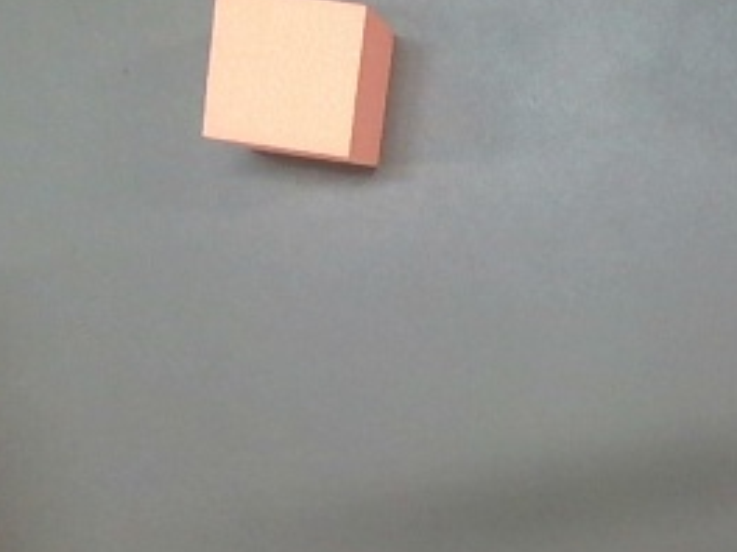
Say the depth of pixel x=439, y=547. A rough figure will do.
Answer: It's 51cm away.
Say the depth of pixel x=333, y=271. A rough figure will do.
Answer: It's 51cm away.
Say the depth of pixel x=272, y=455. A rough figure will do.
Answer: It's 52cm away.
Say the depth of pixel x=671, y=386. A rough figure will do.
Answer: It's 48cm away.
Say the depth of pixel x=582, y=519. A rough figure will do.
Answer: It's 49cm away.
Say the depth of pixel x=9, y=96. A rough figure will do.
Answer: It's 54cm away.
